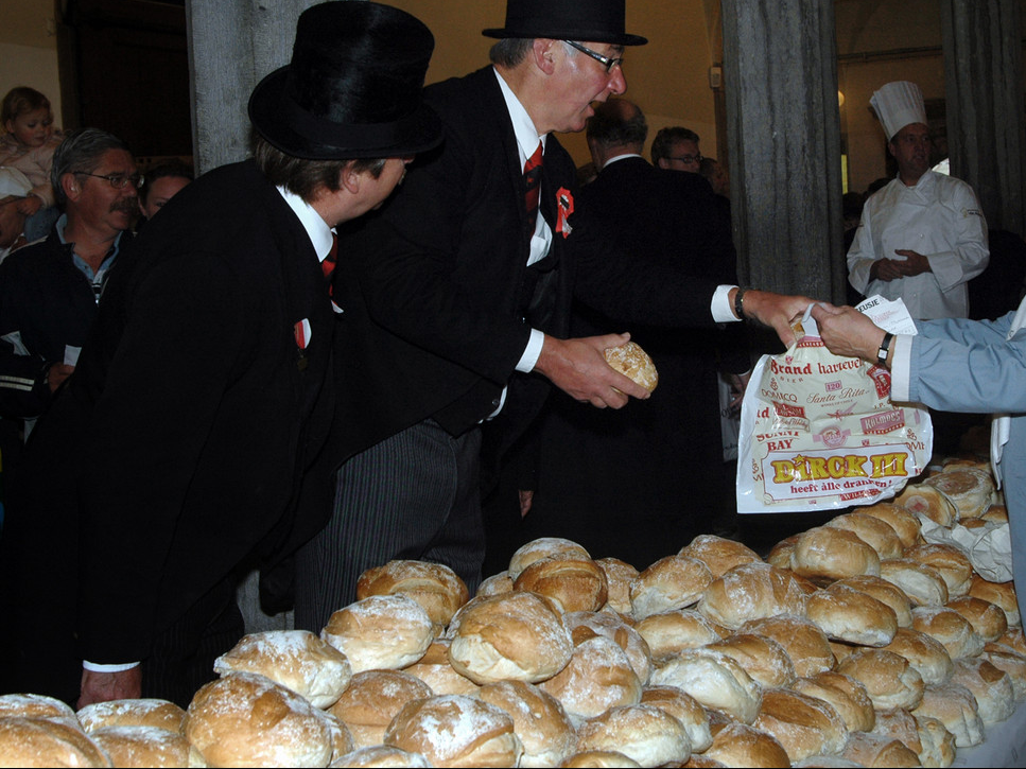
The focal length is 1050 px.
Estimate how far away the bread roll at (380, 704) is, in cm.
165.3
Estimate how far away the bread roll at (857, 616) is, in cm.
216.8
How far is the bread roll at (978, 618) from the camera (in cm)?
247.1
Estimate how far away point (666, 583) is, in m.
2.230
